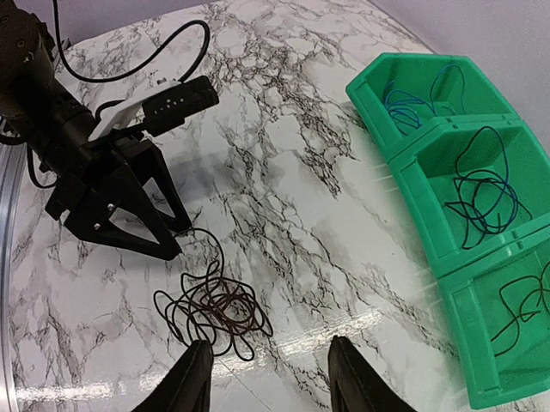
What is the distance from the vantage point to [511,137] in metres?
0.253

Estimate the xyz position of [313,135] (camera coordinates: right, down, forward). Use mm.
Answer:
(52, -79, 331)

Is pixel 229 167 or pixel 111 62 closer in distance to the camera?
pixel 229 167

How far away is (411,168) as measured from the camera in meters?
0.253

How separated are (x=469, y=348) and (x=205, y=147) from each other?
327 mm

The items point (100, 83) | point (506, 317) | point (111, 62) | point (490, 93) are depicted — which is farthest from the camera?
point (111, 62)

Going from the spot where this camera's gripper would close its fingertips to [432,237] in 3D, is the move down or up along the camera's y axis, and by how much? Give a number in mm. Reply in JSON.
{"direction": "up", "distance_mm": 23}

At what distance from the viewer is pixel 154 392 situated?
6.1 centimetres

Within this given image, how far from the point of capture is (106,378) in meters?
0.203

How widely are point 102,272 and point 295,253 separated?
7.34 inches

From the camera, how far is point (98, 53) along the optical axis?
0.467m

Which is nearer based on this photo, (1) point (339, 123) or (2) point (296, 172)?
(2) point (296, 172)

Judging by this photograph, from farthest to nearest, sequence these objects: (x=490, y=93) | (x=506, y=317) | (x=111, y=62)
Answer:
(x=111, y=62) > (x=490, y=93) > (x=506, y=317)

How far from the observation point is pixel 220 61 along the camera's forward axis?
41.5 centimetres

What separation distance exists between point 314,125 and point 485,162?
0.714ft

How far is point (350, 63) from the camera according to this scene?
0.409 meters

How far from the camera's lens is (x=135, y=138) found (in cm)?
23.4

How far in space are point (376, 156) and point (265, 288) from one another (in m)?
0.190

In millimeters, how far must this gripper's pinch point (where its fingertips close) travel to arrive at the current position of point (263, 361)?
143

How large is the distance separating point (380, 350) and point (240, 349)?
116mm

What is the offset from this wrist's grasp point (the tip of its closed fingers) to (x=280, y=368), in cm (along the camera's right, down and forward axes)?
(0.9, 8.0, 11.8)

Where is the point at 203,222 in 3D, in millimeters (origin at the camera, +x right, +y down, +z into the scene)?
(-62, 18, 279)

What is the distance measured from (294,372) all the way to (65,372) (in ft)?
0.695

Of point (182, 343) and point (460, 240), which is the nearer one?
point (182, 343)

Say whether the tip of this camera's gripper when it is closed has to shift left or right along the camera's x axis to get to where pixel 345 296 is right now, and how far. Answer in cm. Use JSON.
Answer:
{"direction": "right", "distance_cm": 6.6}

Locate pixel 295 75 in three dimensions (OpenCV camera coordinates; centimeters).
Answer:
(3.8, -18.2, 39.1)

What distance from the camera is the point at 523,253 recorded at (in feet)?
0.563
